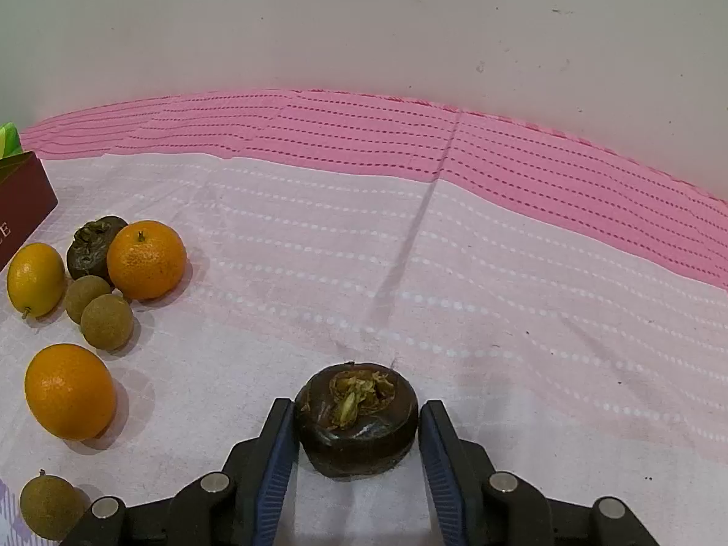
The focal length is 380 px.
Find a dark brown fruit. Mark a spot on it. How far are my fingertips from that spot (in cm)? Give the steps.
Where the fingertips would meet: at (360, 420), depth ≈ 12.9 cm
Dark brown fruit: at (354, 413), depth ≈ 10.5 cm
Ahead = object depth − fingertip depth = 10.5 − 12.9 = -2.4 cm
Right of the fingertips ≈ -0.2 cm
Down from the fingertips ≈ -0.9 cm
Straight-line distance = √(ahead² + right² + down²) = √((-2.4)² + (-0.2)² + (-0.9)²) = 2.6 cm
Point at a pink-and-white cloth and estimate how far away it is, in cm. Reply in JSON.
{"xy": [627, 335], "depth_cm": 15.1}
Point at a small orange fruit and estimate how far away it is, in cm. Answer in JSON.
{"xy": [68, 385], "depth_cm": 10.0}
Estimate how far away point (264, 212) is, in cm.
20.2
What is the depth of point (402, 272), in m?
0.17
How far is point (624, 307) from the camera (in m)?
0.16
